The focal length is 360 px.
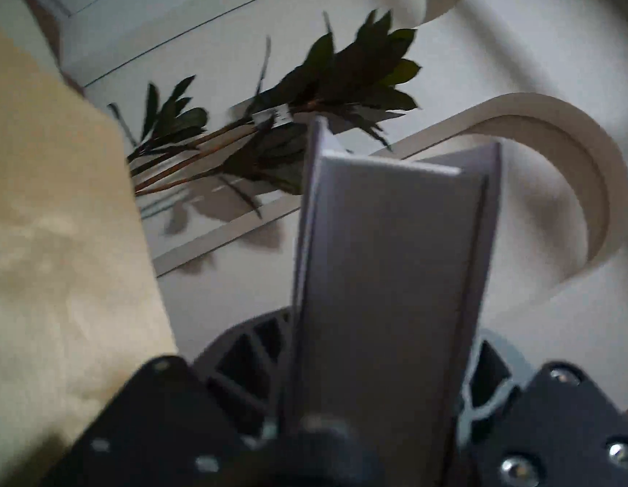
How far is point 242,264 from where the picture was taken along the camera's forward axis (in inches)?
62.51

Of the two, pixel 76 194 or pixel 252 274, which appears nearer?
pixel 76 194

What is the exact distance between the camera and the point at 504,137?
4.805ft

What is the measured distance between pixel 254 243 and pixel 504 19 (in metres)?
1.544

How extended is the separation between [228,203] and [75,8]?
1.803m

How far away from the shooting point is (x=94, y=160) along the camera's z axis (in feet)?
1.690

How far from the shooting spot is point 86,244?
432 millimetres

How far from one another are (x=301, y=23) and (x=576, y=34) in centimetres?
141.1

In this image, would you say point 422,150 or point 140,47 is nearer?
point 422,150

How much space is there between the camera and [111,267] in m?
0.460

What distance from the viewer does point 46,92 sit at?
450 millimetres

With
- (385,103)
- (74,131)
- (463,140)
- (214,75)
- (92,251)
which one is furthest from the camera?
(214,75)

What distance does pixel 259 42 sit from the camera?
1.822m

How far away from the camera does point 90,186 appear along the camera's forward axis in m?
0.485

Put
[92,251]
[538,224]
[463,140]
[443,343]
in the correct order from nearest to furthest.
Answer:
[443,343], [92,251], [538,224], [463,140]

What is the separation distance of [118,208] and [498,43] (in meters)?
1.605

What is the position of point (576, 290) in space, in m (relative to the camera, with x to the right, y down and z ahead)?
(0.933, 0.188, 1.127)

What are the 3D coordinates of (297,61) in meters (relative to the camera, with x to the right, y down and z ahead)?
(-0.104, -0.935, 1.748)

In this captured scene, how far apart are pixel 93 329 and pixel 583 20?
208.8cm

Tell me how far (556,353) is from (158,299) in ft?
4.077

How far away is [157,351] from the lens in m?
0.475

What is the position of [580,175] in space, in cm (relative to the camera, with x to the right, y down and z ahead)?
(118.0, -28.4, 136.1)

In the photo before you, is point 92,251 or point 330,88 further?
point 330,88
